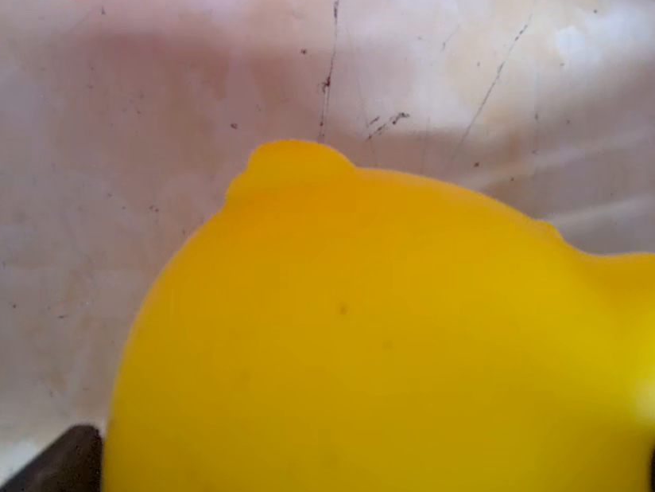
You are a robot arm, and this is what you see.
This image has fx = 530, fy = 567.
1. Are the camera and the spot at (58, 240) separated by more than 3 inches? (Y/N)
Y
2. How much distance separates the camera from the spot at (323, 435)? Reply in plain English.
The camera is 3.0 inches from the spot at (323, 435).
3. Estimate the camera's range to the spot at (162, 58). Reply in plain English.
Roughly 5.8 inches from the viewpoint.
